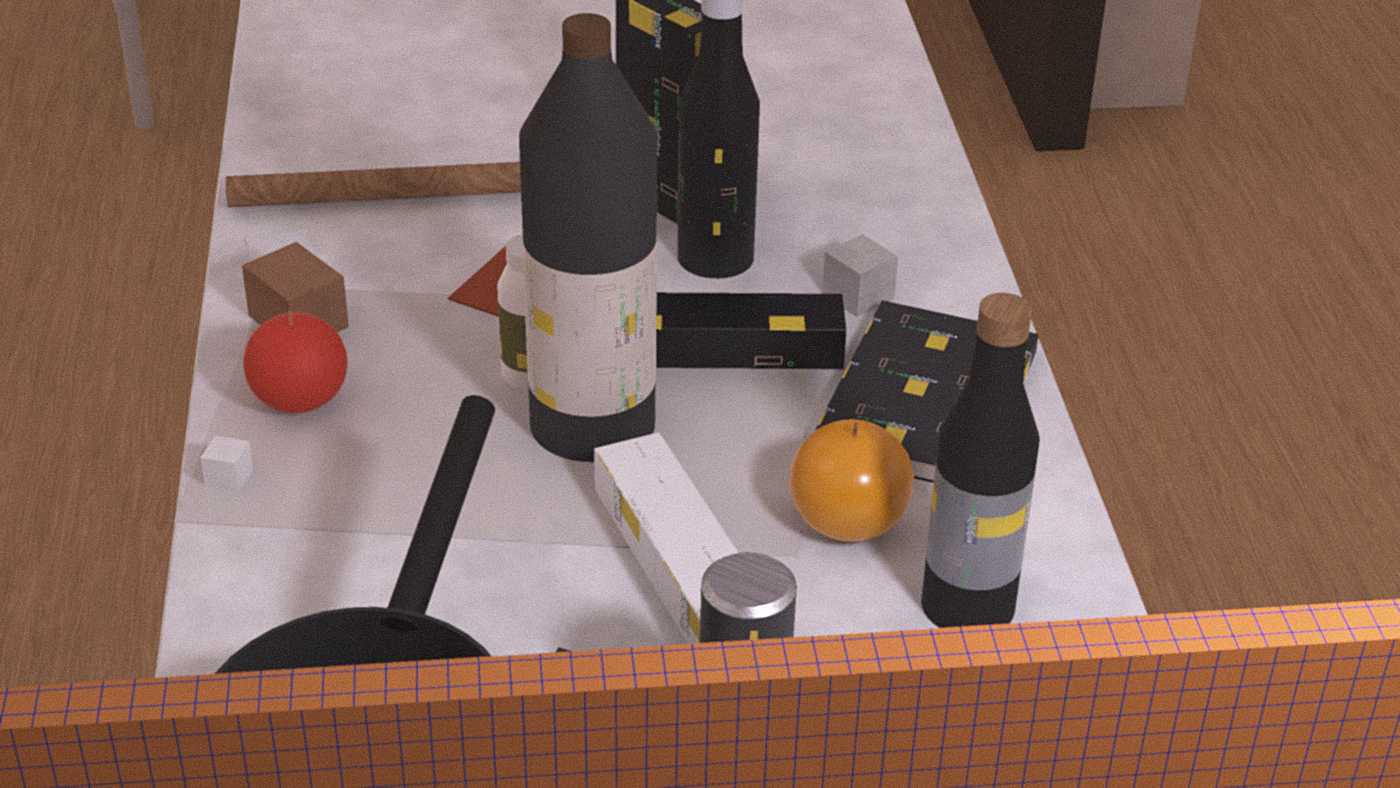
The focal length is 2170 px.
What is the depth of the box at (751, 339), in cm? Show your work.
Real size ≈ 5.5 cm
Edges: (751, 293), (751, 368)
Size in the image = 368 − 293 = 75 px
Depth = focal length × real size ÷ size in the image = 2170 × 5.5 ÷ 75 = 159.1 cm
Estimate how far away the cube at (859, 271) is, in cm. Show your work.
Real size ≈ 6.4 cm
Edges: (857, 316), (862, 234)
Size in the image = √((862 − 857)² + (316 − 234)²) = 82 px
Depth = focal length × real size ÷ size in the image = 2170 × 6.4 ÷ 82 = 169.4 cm
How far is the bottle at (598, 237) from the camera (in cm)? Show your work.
Real size ≈ 8.6 cm
Edges: (523, 237), (656, 237)
Size in the image = 656 − 523 = 133 px
Depth = focal length × real size ÷ size in the image = 2170 × 8.6 ÷ 133 = 140.3 cm
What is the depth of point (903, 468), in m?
1.395
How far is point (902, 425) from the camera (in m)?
1.500
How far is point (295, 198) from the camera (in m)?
1.727
